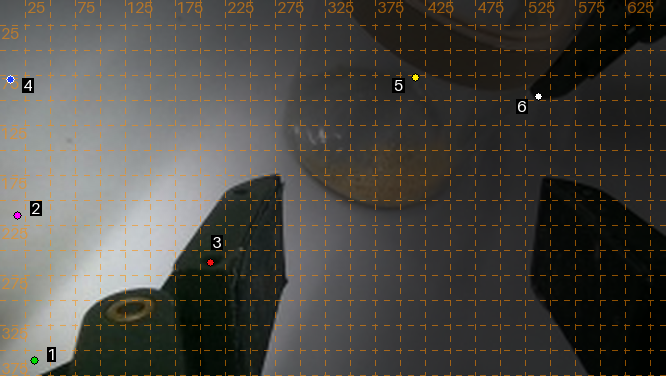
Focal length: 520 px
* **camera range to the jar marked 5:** 16.9 centimeters
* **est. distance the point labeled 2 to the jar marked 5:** 13.7 centimeters
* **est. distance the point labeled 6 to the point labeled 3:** 17.5 centimeters
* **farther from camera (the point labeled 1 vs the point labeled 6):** the point labeled 6
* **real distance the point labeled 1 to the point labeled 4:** 10.5 centimeters
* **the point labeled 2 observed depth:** 17.1 centimeters
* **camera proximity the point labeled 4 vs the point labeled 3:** the point labeled 3
